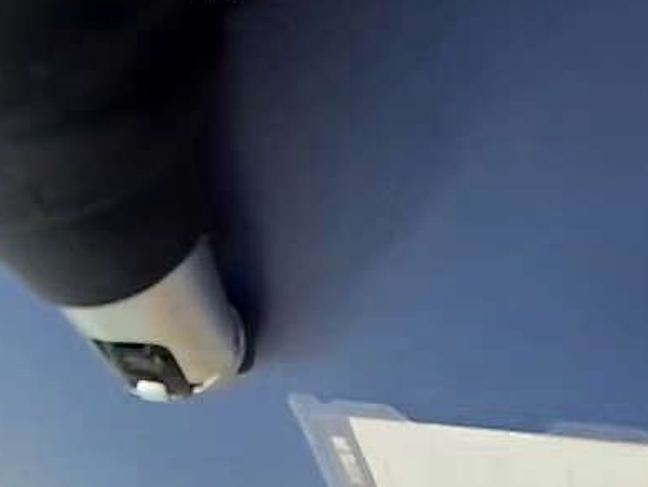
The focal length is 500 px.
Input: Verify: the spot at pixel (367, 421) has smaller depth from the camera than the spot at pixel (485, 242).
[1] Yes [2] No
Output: [2] No
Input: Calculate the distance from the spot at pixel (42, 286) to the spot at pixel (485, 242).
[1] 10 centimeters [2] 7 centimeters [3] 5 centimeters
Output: [2] 7 centimeters
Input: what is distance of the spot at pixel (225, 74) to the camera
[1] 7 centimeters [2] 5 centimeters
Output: [1] 7 centimeters
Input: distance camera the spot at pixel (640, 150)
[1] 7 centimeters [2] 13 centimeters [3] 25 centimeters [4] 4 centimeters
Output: [1] 7 centimeters
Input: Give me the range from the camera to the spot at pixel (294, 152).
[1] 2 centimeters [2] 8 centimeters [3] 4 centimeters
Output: [2] 8 centimeters
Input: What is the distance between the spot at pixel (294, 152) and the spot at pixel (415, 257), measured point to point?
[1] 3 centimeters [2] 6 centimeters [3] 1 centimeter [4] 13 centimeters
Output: [1] 3 centimeters
